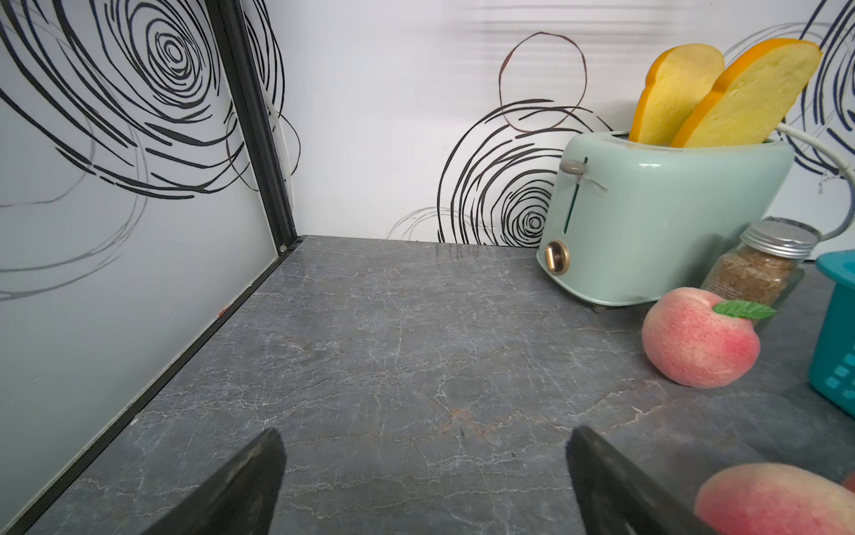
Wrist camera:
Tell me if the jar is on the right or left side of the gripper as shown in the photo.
Right.
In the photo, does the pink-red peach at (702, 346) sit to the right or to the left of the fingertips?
Right.
